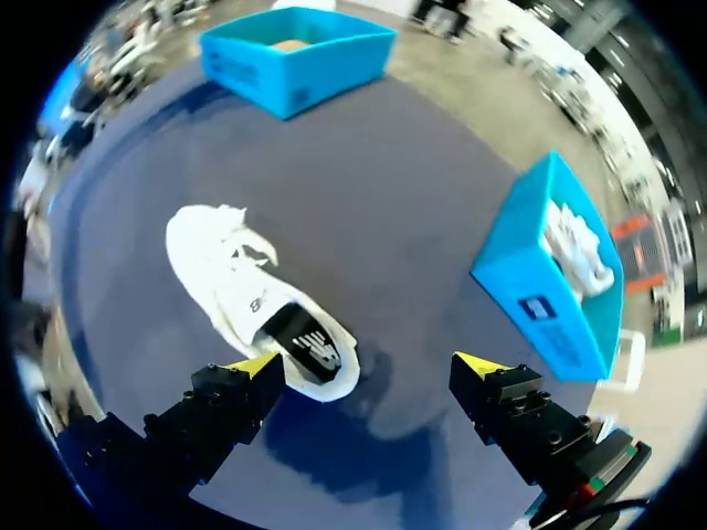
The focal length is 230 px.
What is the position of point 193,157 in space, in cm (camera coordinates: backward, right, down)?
(-27.8, -30.0, -19.6)

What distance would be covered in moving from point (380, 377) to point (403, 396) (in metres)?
0.045

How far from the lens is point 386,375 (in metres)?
0.279

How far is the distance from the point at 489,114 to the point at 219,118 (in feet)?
3.170

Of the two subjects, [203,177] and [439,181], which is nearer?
[203,177]

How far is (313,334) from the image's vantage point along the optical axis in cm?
23.3

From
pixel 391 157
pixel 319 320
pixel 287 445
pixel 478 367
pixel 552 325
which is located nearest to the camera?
pixel 478 367

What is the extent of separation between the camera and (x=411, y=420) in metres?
0.271

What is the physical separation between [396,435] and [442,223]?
0.326 m

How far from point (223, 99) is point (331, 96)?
23.7 centimetres

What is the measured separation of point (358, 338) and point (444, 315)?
0.421ft

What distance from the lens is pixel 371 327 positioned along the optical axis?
0.290 m

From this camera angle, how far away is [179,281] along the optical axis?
0.784ft

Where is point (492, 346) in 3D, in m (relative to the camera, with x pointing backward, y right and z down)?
(-0.326, 0.199, 0.121)

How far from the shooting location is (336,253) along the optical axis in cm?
30.1

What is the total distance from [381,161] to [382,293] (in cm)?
21.6

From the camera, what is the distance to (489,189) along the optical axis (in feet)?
1.332

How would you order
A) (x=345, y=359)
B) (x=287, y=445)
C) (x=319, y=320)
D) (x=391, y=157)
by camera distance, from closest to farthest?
(x=345, y=359)
(x=319, y=320)
(x=287, y=445)
(x=391, y=157)

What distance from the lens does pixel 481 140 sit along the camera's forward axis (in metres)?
0.447

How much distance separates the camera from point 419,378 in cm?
28.8

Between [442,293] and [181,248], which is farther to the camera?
[442,293]

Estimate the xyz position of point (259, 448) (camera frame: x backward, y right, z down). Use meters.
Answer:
(-0.214, -0.144, 0.233)

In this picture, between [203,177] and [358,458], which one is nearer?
[358,458]
